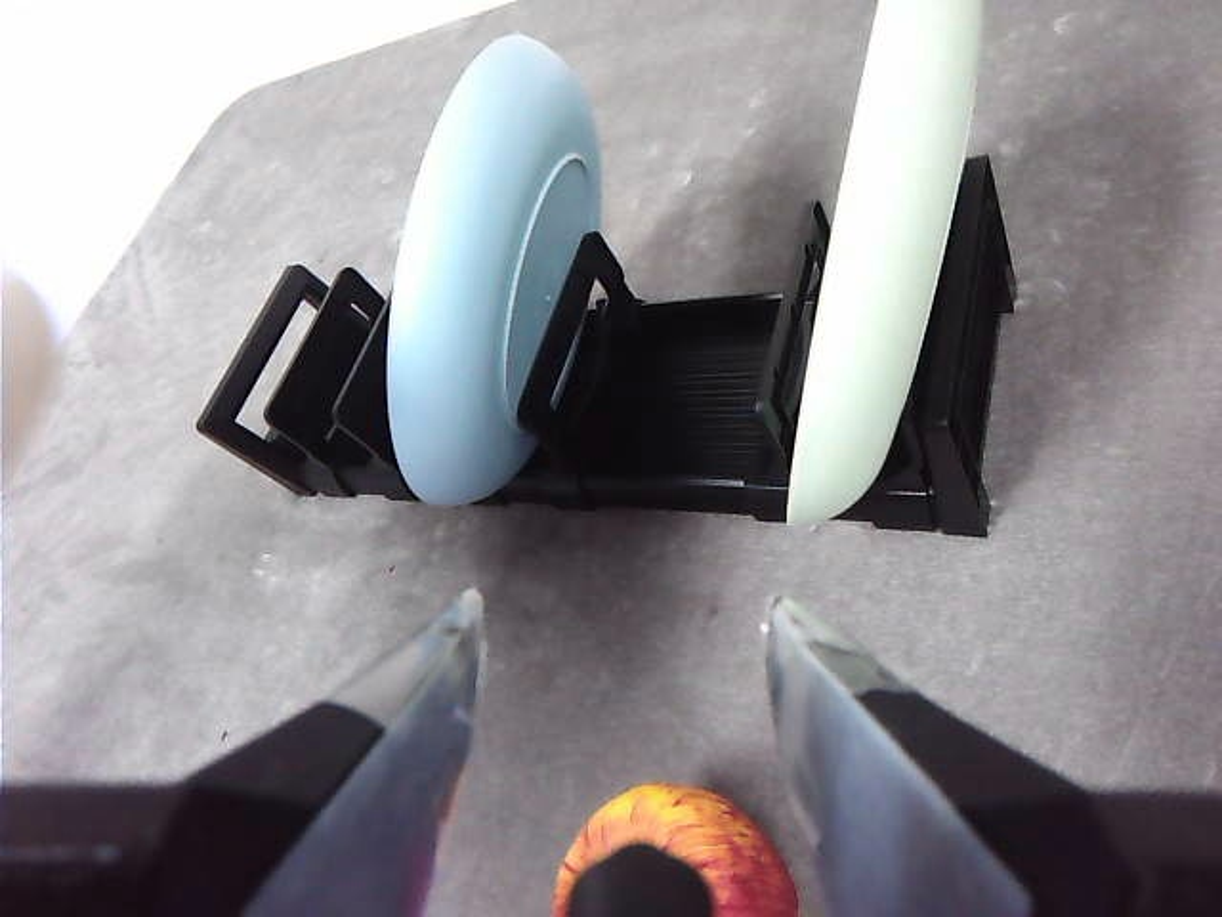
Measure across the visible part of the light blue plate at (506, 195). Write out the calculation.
True span ~ 18.1 cm
Opposite edges: (423, 499), (550, 52)
Span in pixels = sqrt((550 - 423)**2 + (499 - 52)**2) = 465 px
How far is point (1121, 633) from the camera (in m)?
0.289
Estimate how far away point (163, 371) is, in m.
0.704
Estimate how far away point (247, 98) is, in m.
0.950
